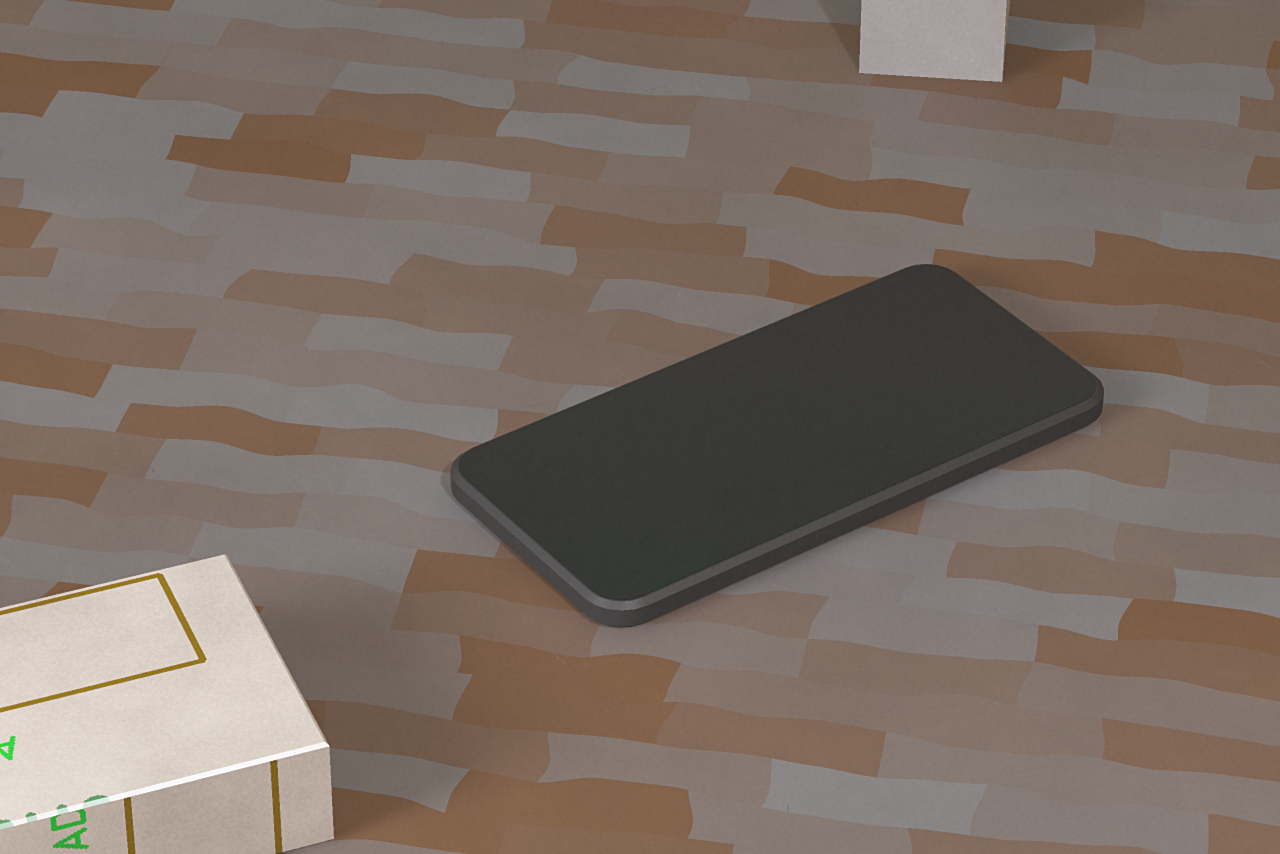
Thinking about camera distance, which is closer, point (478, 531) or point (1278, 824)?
point (1278, 824)

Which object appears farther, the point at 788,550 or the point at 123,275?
the point at 123,275

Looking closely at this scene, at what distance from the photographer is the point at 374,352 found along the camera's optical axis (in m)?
1.217

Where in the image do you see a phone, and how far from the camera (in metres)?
(773, 443), 1.171 metres

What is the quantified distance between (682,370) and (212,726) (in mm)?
198

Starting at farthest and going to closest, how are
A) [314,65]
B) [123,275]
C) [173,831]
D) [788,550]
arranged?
[314,65] > [123,275] > [788,550] > [173,831]

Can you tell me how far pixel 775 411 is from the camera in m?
1.182

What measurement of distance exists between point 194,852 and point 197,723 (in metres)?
0.029

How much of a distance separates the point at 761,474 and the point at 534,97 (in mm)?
196

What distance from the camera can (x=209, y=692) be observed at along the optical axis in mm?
1060

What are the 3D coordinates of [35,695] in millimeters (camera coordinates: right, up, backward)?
(-137, -61, -1059)

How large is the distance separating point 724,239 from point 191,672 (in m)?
0.253

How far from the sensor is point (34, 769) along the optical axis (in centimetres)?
103.8

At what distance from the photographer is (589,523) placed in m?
1.145

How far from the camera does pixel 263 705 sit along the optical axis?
1.056 meters

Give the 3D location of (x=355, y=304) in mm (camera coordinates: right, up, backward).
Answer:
(-75, 32, -1234)

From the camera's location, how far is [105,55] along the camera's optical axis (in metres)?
1.334

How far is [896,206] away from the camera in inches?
50.07
